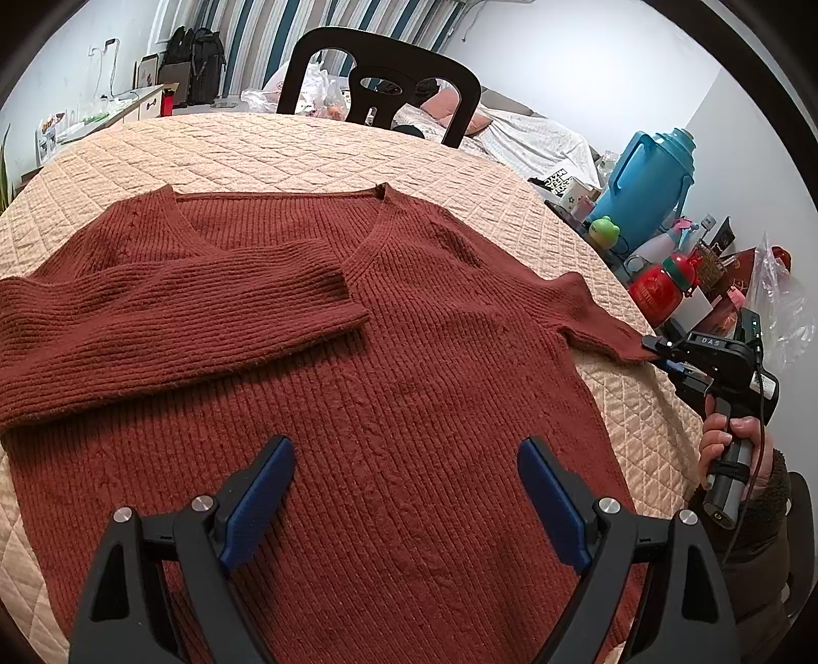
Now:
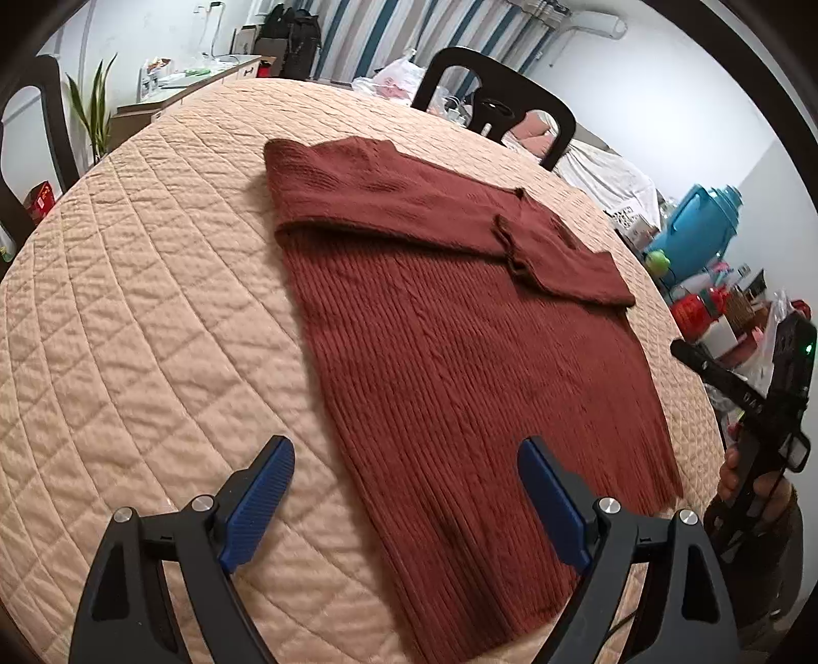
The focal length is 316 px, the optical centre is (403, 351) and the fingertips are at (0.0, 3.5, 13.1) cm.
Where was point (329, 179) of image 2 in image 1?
[33, 326]
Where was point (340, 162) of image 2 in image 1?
[68, 271]
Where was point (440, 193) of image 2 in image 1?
[214, 252]
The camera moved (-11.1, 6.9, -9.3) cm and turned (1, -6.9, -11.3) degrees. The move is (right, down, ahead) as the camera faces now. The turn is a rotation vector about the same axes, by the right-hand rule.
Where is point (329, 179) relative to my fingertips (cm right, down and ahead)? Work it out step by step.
Same point in image 1: (33, 326)
Lens distortion: too large to triangulate
Estimated depth ≈ 18.0 cm
Right of the camera ≈ -4.8 cm
Down from the camera ≈ -11.3 cm
From the fingertips = (right, down, depth) - fingertips = (-4.8, -11.3, 18.0) - (0.0, 3.5, 13.1) = (-4.8, -14.8, 4.9) cm
Between the fingers? no
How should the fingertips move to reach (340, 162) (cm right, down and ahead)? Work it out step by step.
Same point in image 1: (68, 271)
Lens distortion: too large to triangulate
Estimated depth ≈ 21.9 cm
Right of the camera ≈ -5.1 cm
Down from the camera ≈ -15.4 cm
From the fingertips = (right, down, depth) - fingertips = (-5.1, -15.4, 21.9) - (0.0, 3.5, 13.1) = (-5.1, -18.9, 8.8) cm
Between the fingers? no
